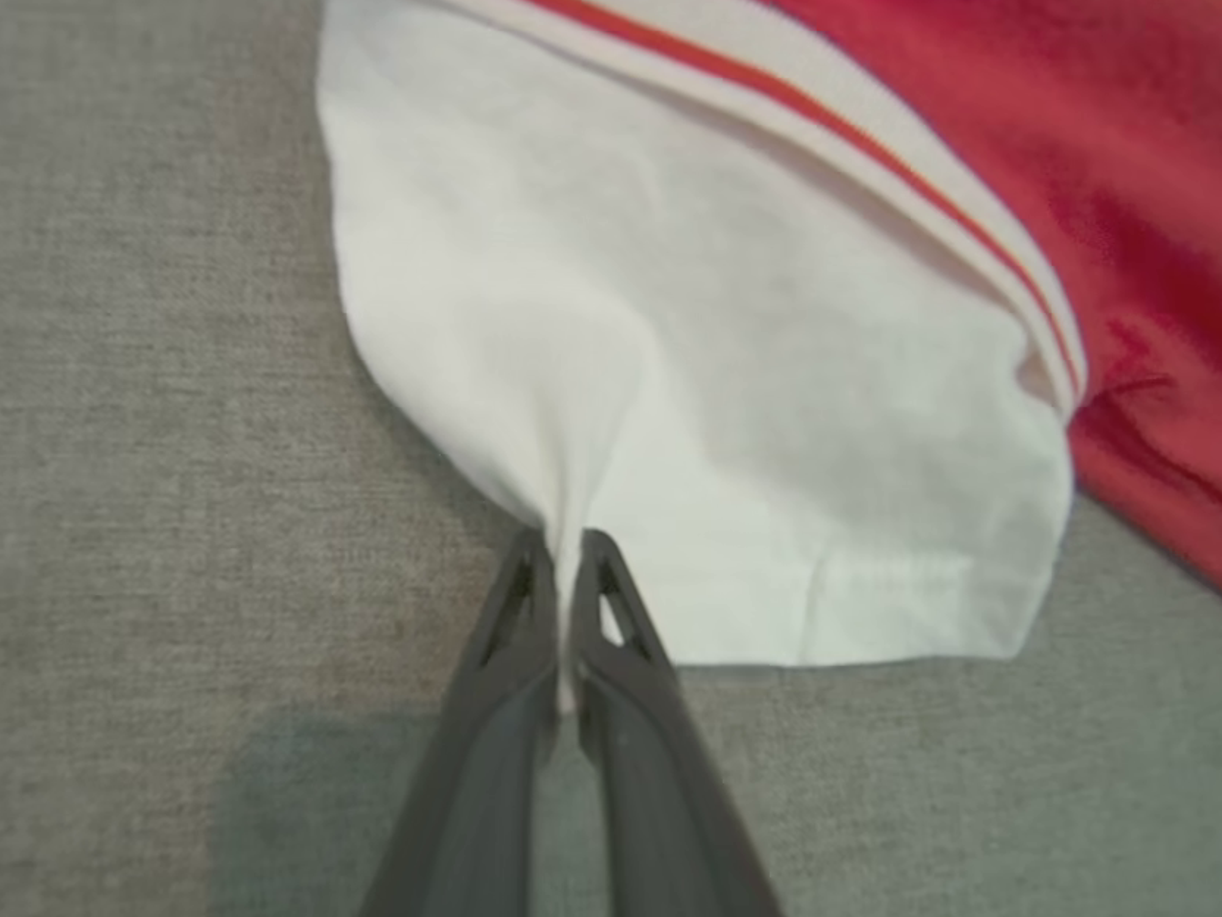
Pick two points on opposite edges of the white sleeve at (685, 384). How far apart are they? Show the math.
Actual span ≈ 13.2 cm
Opposite edges: (334, 238), (1059, 541)
Span in the image = sqrt((1059 - 334)^2 + (541 - 238)^2) = 786 px
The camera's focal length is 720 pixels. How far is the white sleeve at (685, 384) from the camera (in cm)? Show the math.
Depth = focal length * actual span / span in the image = 720 * 13.2 / 786 = 12.1 cm
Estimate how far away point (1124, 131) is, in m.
0.124
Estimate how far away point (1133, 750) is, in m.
0.152
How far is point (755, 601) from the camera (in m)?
0.126
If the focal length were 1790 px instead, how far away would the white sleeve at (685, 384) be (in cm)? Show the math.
Depth = focal length * actual span / span in the image = 1790 * 13.2 / 786 = 30.1 cm
